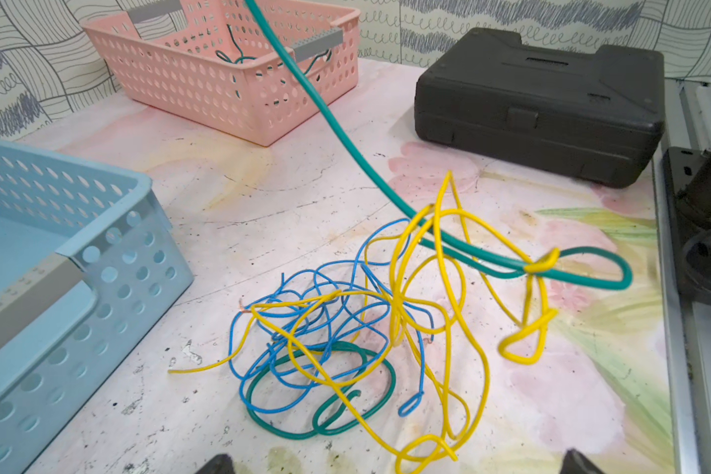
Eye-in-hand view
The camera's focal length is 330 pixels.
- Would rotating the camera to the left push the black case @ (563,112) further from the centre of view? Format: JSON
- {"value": "yes"}
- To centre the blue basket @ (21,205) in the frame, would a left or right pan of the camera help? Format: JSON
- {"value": "left"}
